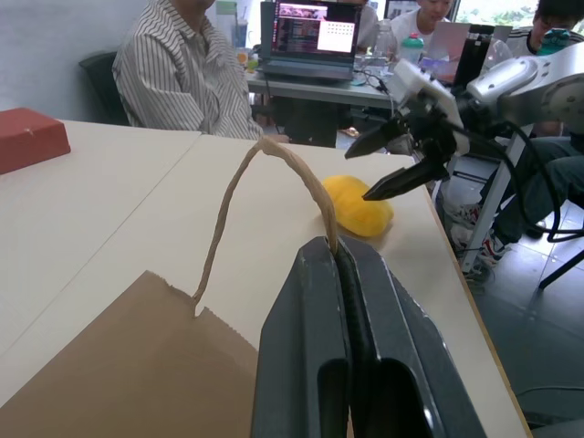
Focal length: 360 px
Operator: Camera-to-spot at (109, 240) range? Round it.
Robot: 44 cm
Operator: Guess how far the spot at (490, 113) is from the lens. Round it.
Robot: 36 cm
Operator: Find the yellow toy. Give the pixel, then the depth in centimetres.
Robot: (357, 205), 42 cm
